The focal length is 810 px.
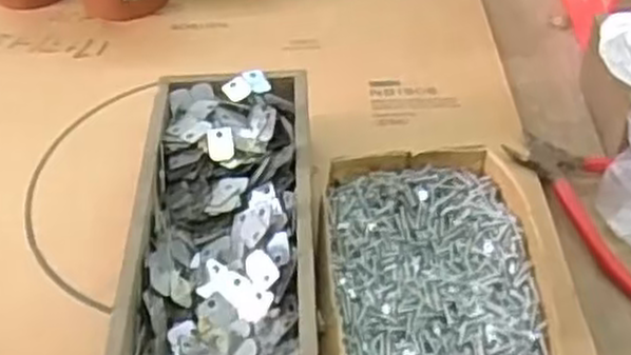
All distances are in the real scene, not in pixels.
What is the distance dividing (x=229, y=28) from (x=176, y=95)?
6.53 inches

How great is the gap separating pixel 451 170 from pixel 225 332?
6.56 inches

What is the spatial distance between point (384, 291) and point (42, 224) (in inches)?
8.96

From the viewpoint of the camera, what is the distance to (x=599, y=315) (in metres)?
0.476

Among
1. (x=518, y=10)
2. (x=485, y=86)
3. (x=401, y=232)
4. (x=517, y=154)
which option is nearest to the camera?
(x=401, y=232)

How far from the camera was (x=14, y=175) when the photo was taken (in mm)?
552

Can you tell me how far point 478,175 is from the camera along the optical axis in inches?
19.24

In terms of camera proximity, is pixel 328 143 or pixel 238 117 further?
pixel 328 143

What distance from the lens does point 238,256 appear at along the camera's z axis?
44.2 centimetres

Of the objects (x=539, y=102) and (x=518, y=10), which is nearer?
(x=539, y=102)

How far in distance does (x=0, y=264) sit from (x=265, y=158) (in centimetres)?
18.0

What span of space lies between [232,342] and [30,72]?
33.6 centimetres

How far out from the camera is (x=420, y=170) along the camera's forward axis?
0.492 meters

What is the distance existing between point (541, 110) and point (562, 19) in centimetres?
10.5

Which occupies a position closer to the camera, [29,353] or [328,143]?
[29,353]

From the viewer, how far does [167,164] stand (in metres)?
0.489

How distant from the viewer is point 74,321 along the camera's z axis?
467mm

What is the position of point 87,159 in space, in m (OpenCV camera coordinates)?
(-0.158, -0.012, 0.555)

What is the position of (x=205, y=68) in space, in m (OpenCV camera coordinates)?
(-0.086, -0.085, 0.630)

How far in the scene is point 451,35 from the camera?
65.5cm

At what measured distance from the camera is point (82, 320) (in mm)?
467

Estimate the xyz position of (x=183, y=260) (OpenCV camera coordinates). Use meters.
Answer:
(-0.074, 0.046, 0.453)

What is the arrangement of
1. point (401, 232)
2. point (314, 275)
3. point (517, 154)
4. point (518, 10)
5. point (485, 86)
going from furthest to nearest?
1. point (518, 10)
2. point (485, 86)
3. point (517, 154)
4. point (401, 232)
5. point (314, 275)
